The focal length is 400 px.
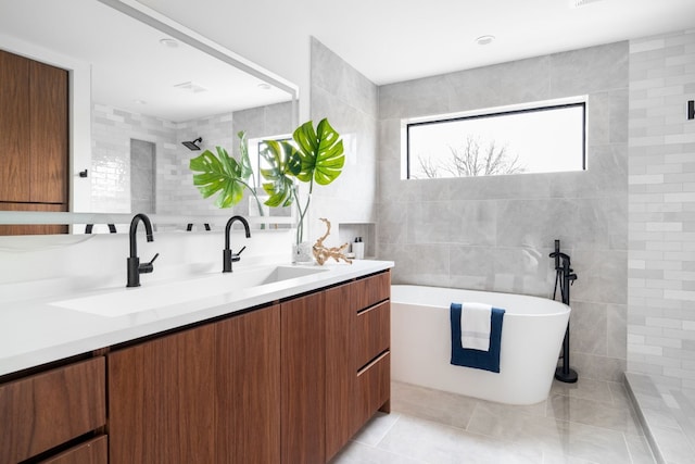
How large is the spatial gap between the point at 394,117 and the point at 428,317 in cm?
190

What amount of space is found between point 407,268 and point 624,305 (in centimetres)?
163

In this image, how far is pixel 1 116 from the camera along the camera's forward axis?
3.95 feet

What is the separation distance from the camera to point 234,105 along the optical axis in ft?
6.79

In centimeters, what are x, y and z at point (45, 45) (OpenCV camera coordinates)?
(-99, -61, 132)

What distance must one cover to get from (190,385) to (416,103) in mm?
3132

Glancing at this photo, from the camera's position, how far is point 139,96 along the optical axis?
5.40 feet

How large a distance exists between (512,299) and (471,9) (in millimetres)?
2075

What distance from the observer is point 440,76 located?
3.50m

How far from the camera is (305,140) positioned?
7.68 feet

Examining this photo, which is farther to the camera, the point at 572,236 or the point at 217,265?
the point at 572,236

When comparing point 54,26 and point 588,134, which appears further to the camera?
point 588,134

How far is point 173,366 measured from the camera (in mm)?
1042

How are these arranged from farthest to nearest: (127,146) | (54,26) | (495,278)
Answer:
(495,278) → (127,146) → (54,26)

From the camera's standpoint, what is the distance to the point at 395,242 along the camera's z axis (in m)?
3.69

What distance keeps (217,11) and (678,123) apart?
296 centimetres

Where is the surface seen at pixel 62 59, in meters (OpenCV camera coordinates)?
(-0.97, -0.59, 1.37)

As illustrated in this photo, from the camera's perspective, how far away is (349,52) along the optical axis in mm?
3041

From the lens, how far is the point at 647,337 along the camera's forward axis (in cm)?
280

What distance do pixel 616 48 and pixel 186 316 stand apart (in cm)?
334

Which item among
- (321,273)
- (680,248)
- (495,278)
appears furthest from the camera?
(495,278)

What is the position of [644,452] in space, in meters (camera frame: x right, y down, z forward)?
(1.45, 1.08, 1.98)

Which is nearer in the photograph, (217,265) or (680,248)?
(217,265)
